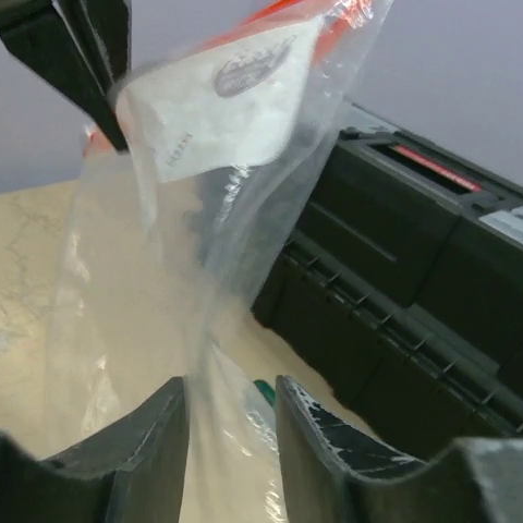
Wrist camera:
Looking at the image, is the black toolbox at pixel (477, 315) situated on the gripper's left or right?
Right.
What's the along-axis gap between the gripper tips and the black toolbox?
130 millimetres.
